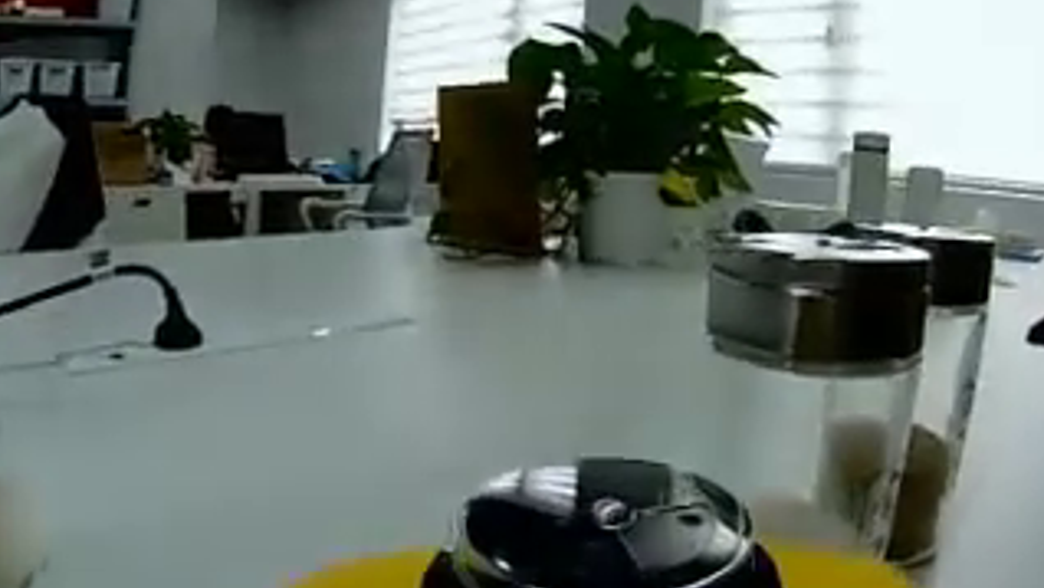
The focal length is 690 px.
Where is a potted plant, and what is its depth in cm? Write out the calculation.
Pixel: (645, 106)
Opposite edges: (540, 164), (750, 101)
Size in the image = sqrt((750 - 540)^2 + (164 - 101)^2) = 219 px
Physical size: about 30.7 cm
Depth = focal length * physical size / size in the image = 690 * 30.7 / 219 = 96.7 cm
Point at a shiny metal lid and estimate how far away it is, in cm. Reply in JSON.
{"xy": [799, 303], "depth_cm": 13.9}
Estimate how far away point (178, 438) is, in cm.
28.0
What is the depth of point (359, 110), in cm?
439.1
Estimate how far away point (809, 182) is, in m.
2.449
